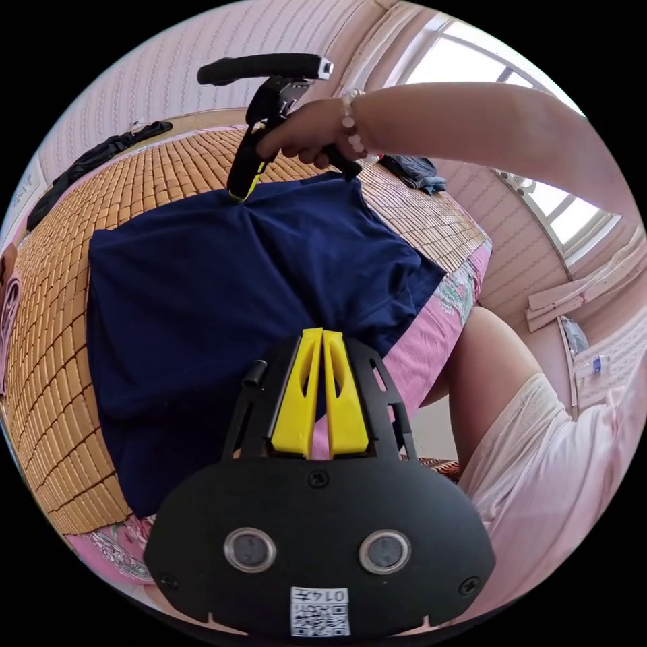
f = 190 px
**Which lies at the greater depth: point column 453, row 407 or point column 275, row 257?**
point column 453, row 407

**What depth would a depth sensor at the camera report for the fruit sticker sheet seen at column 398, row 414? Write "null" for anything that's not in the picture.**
null

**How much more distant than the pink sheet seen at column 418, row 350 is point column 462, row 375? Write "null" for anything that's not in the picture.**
81 millimeters

